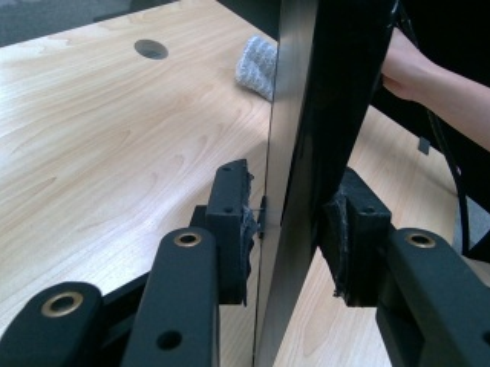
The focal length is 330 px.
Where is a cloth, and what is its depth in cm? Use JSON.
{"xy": [258, 63], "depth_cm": 49.4}
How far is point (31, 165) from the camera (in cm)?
31.0
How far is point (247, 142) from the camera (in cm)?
43.7
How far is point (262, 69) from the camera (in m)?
0.50
